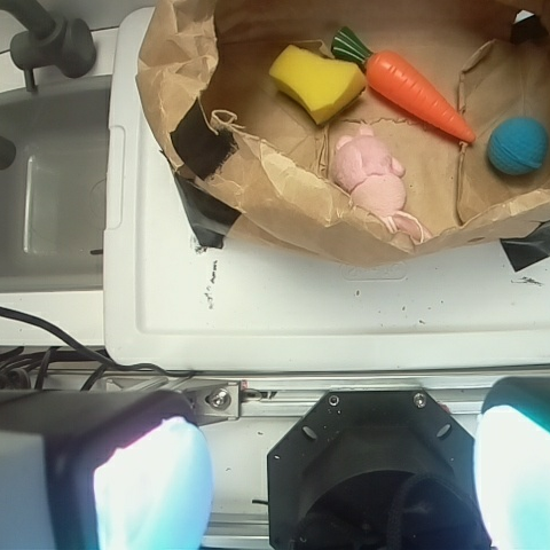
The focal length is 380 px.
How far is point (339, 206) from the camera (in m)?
0.152
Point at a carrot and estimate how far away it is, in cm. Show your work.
Location: (415, 92)
Endpoints: (334, 38), (469, 127)
Apparent size = sqrt((469 - 334)^2 + (127 - 38)^2) = 162 px
Real size: about 11.9 cm
Distance = focal length * real size / apparent size = 380 * 11.9 / 162 = 27.9 cm
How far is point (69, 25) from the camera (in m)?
0.277
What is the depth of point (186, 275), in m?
0.284
